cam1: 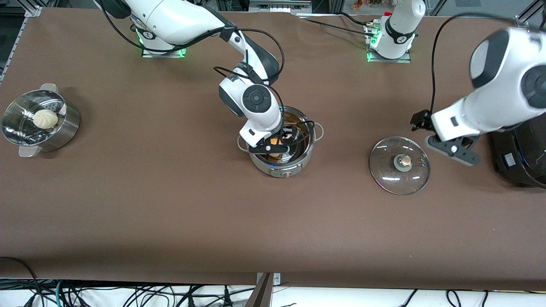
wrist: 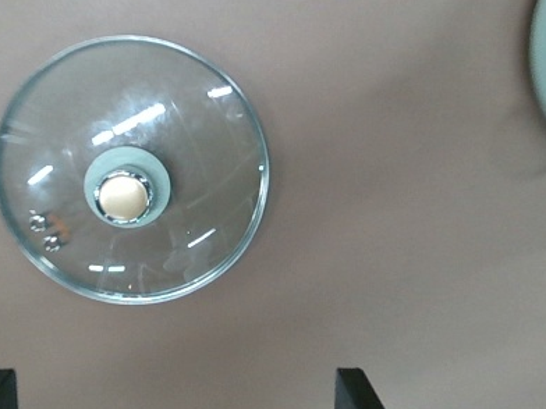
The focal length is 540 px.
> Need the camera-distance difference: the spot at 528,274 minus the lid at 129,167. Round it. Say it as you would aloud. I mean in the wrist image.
five inches
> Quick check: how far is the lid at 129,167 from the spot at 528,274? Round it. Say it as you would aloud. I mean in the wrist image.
fifteen inches
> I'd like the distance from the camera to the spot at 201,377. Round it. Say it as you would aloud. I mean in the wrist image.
twenty-one inches
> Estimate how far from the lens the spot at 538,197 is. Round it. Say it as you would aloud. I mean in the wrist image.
twenty-one inches
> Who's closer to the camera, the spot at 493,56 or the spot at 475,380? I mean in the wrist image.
the spot at 493,56
